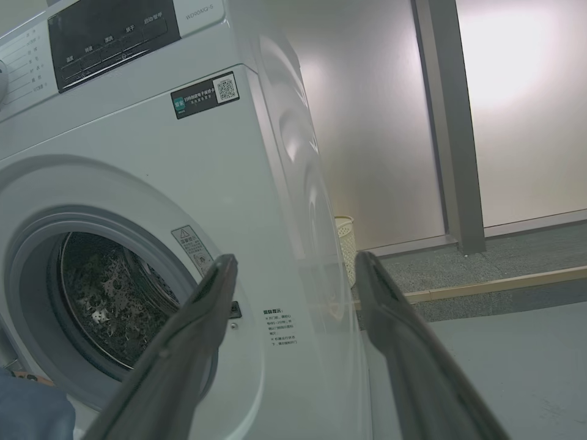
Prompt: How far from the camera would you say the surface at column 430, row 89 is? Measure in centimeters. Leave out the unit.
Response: 110.7

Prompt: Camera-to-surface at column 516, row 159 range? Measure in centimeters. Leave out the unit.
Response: 110.6

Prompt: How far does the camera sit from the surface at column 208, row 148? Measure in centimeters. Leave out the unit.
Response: 30.0

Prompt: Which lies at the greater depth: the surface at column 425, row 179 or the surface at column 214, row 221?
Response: surface at column 425, row 179

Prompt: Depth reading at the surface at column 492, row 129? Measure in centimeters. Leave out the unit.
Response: 109.5

